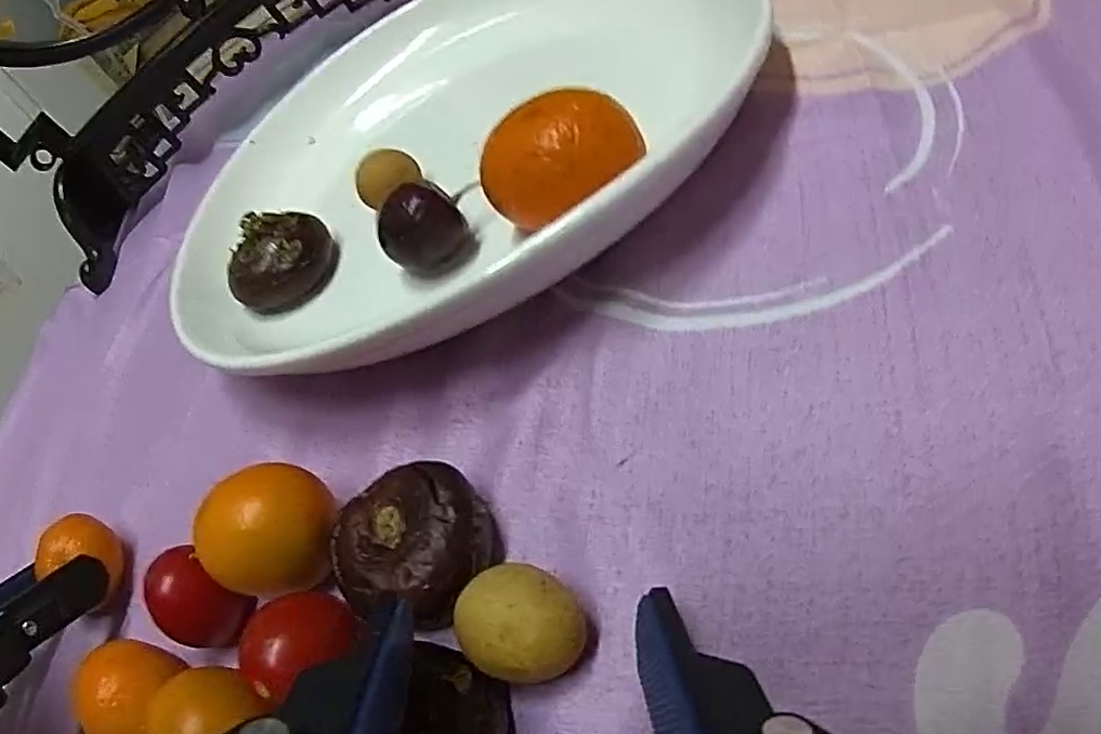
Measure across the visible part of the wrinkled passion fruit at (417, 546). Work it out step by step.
True span ≈ 3.9 cm
Opposite edges: (348, 602), (480, 497)
Span in the image = √((480 − 348)² + (602 − 497)²) = 169 px
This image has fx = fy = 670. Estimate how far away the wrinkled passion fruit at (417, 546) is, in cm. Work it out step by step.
Distance = focal length × true span / span in the image = 670 × 3.9 / 169 = 15.5 cm
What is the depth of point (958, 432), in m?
0.115
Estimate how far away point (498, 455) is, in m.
0.168
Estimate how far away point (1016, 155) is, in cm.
13.3
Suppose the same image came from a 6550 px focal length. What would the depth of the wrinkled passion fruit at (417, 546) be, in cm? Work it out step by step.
Distance = focal length × true span / span in the image = 6550 × 3.9 / 169 = 151.2 cm
